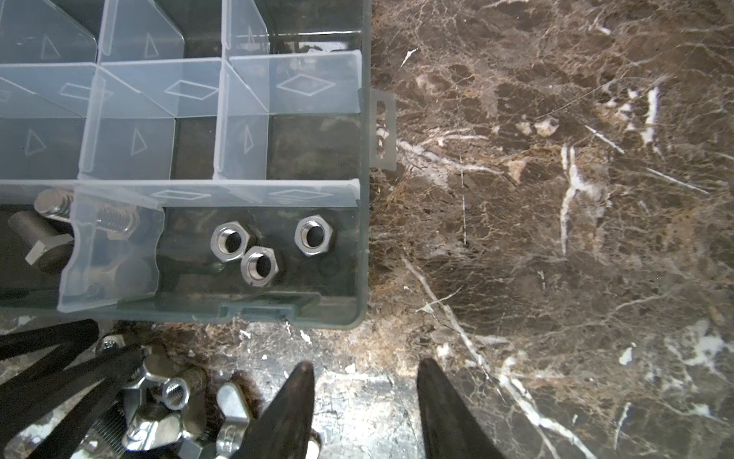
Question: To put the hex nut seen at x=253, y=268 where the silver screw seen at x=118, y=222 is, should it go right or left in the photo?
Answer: left

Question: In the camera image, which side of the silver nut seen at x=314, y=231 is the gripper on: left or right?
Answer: right

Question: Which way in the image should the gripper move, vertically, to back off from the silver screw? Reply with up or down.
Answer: down

